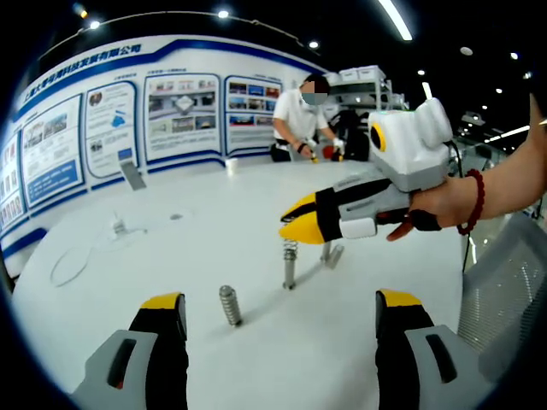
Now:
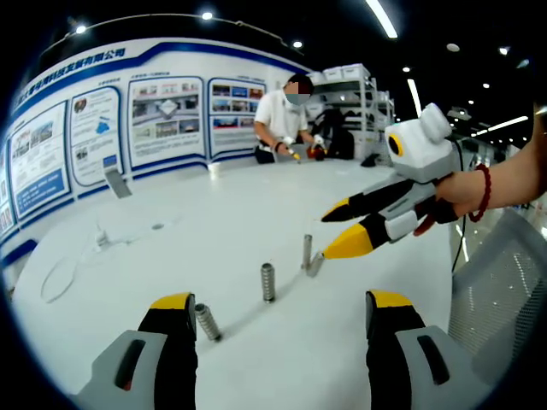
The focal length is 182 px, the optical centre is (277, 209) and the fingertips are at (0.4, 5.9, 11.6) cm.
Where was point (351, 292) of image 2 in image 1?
[366, 289]
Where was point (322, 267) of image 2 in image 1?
[340, 260]
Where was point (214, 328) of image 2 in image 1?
[237, 313]
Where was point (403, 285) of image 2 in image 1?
[413, 285]
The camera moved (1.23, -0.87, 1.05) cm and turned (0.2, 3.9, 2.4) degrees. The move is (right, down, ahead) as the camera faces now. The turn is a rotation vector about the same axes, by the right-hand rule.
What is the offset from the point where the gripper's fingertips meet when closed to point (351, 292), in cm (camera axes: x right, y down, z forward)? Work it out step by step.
In image 1: (366, 289)
Lens distortion: too large to triangulate
Depth ≈ 21.4 cm
Right of the camera ≈ 10.1 cm
Down from the camera ≈ 11.4 cm
Offset = (right, down, depth) - fingertips = (10.1, 11.4, 21.4) - (0.4, 5.9, 11.6) = (9.7, 5.5, 9.8) cm
If I closed now, would that point be between the fingertips? no
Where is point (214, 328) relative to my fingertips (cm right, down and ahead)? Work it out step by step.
In image 1: (237, 313)
Lens distortion: too large to triangulate
Depth ≈ 14.8 cm
Right of the camera ≈ -6.4 cm
Down from the camera ≈ 12.2 cm
Offset = (right, down, depth) - fingertips = (-6.4, 12.2, 14.8) - (0.4, 5.9, 11.6) = (-6.8, 6.3, 3.2) cm
If I closed now, would that point be between the fingertips? no
